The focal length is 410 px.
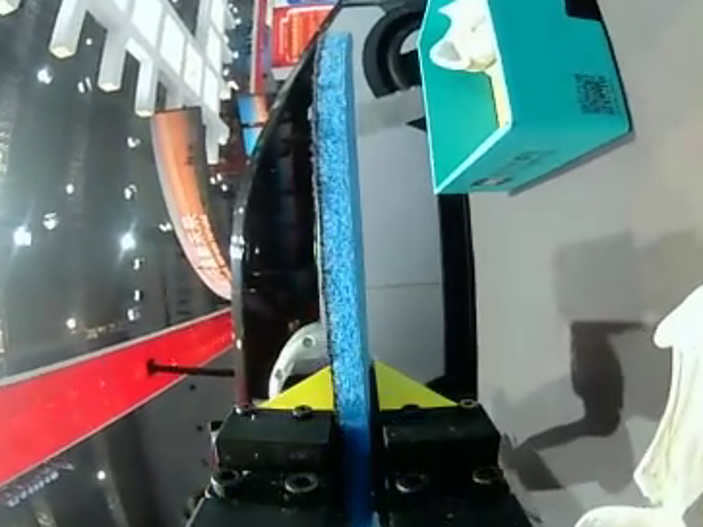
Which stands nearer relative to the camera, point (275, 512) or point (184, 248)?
point (275, 512)

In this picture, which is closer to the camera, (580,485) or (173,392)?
(580,485)

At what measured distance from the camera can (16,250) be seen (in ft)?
13.614

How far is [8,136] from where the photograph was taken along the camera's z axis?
3829mm

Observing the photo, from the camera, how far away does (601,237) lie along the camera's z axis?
41.2 cm

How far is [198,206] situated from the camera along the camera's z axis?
22.002ft

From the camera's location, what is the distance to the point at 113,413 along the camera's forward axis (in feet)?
17.654

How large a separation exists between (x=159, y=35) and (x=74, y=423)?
681.3 cm

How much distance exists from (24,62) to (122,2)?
2279mm

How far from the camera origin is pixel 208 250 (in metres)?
6.823

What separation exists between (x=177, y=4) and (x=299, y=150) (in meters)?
6.400

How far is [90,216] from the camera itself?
5456 mm

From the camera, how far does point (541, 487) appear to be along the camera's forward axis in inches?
22.34

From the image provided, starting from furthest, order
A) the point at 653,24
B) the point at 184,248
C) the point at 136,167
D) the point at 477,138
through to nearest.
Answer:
the point at 184,248, the point at 136,167, the point at 477,138, the point at 653,24

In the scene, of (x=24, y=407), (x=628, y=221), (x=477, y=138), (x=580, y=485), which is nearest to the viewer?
(x=628, y=221)

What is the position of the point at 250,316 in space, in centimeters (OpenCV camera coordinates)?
(-67.8, 36.8, 271.0)

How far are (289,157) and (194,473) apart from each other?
6.012m

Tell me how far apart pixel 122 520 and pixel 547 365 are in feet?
24.569

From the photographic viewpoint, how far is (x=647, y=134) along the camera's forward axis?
0.300m

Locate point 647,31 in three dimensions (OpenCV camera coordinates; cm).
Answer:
(27.5, -20.3, 25.8)

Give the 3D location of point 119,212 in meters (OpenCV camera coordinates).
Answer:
(-3.871, -0.766, 6.017)

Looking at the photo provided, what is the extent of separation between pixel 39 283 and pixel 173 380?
296.8 centimetres

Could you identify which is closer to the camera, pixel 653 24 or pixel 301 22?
pixel 653 24
